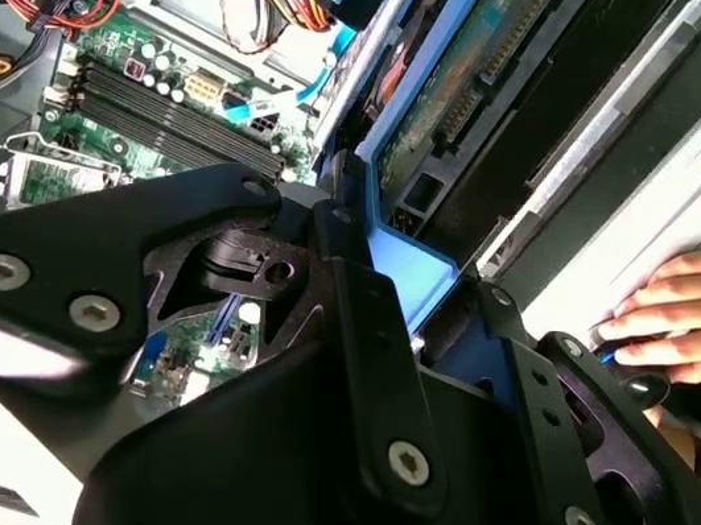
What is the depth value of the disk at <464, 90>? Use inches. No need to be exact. It's about 5 in away.
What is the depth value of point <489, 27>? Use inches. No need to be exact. It's about 5 in away.
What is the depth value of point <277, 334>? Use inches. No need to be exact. It's about 4 in away.
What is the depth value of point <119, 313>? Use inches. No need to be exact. It's about 3 in away.
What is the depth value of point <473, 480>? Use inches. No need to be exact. It's about 3 in away.
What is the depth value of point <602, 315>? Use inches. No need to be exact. It's about 17 in away.
